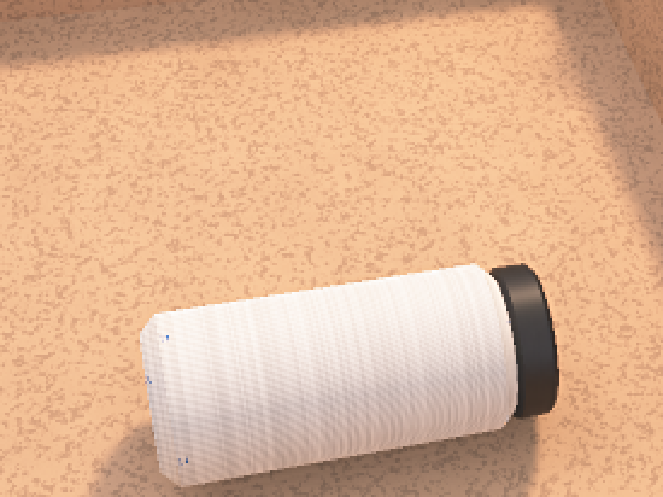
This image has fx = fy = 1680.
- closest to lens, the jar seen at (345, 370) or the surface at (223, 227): The jar seen at (345, 370)
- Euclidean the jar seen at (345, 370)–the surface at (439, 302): 4 cm
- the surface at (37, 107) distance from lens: 76 cm
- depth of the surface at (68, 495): 61 cm
